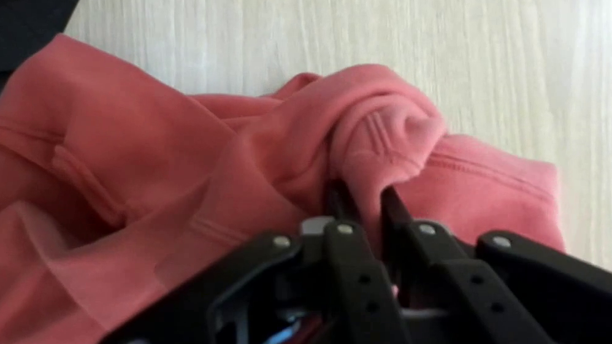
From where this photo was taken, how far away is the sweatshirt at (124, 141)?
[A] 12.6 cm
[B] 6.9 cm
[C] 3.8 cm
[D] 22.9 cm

D

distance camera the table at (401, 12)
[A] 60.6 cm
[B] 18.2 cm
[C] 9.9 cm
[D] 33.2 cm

D

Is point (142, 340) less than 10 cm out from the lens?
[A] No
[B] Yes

B

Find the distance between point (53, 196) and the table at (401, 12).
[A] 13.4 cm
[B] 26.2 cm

B

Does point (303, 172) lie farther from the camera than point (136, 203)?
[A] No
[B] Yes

A

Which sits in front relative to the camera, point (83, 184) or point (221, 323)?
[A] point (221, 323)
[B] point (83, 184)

A

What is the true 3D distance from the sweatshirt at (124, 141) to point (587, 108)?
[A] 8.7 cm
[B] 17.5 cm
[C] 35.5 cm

C

